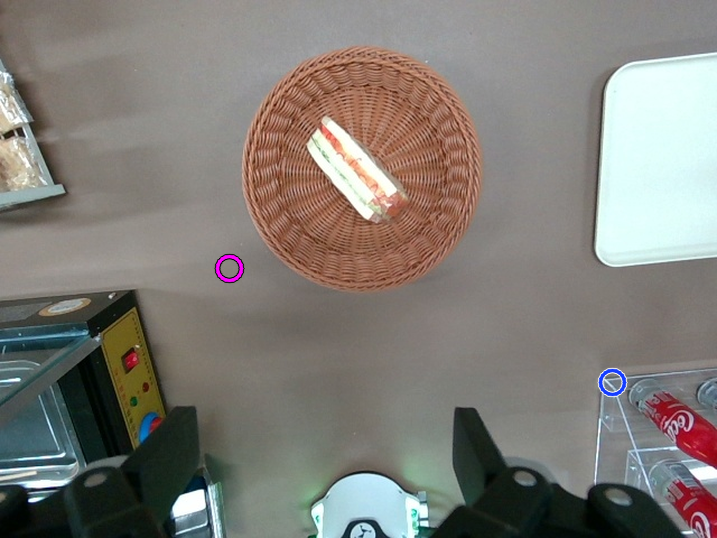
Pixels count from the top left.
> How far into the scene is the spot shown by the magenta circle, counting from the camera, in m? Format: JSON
{"estimate_m": 0.629}
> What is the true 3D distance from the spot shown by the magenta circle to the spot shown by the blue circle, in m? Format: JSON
{"estimate_m": 0.616}
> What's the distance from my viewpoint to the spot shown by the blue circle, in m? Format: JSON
{"estimate_m": 0.681}
